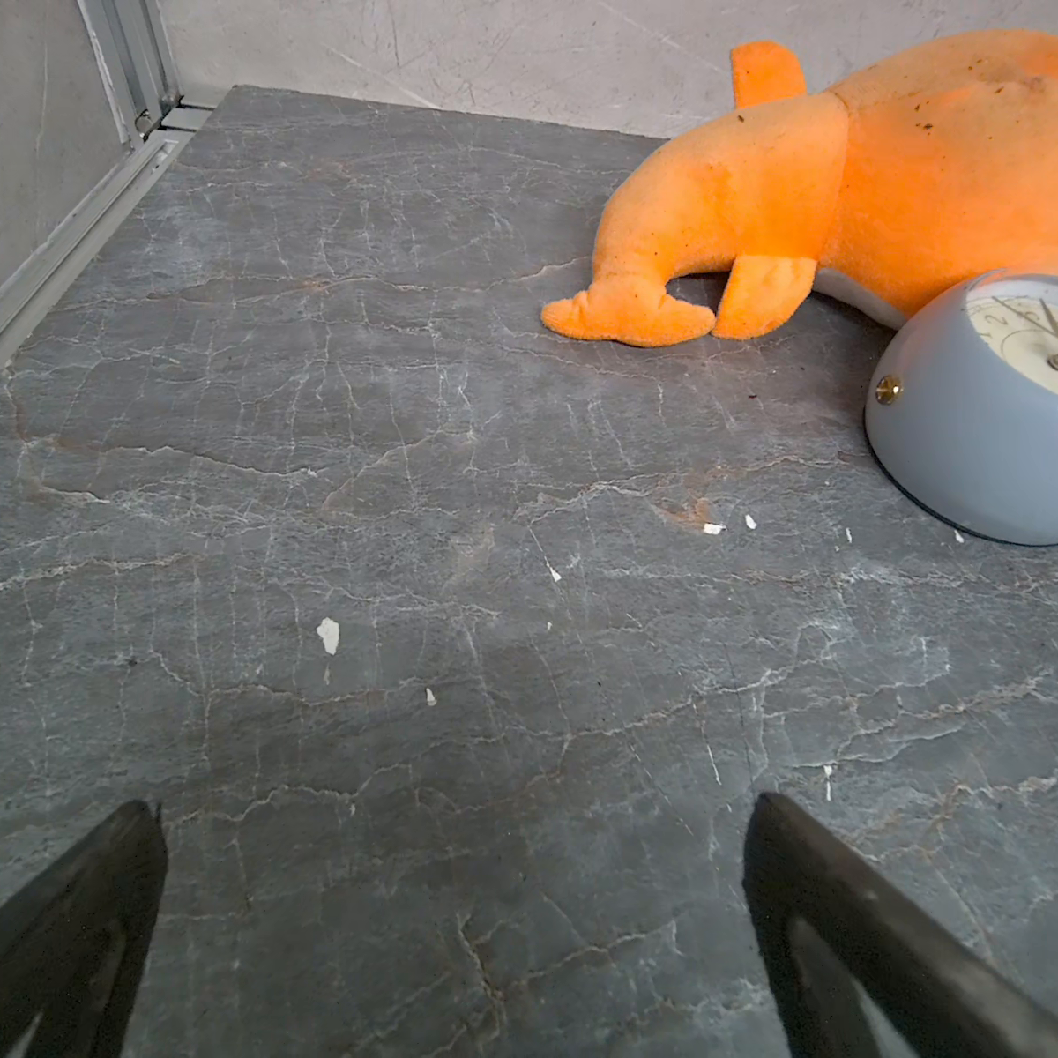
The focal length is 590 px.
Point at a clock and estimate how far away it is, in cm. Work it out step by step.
Pixel: (1046, 412)
Endpoints: (1047, 275), (1055, 544)
Size in the image = √((1055 - 1047)² + (544 - 275)²) = 269 px
Actual size ≈ 8.6 cm
Depth = focal length · actual size / size in the image = 590 · 8.6 / 269 = 18.9 cm
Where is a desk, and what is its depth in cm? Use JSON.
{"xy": [341, 458], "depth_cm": 21.0}
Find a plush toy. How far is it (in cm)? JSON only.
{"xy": [890, 174], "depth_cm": 22.0}
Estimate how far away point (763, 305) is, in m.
0.247
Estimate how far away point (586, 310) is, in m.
0.245
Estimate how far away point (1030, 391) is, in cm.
17.4
